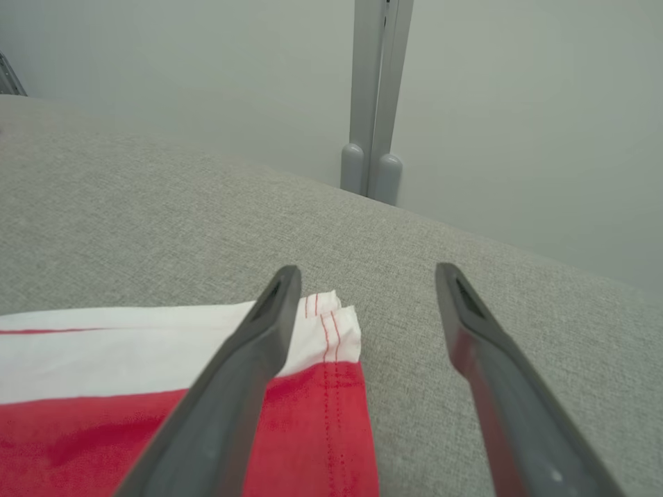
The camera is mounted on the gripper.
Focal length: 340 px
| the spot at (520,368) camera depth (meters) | 0.066 |
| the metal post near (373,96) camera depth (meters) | 0.497 |
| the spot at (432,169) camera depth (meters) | 0.526 |
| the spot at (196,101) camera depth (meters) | 0.663 |
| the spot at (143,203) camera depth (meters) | 0.245 |
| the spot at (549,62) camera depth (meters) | 0.367 |
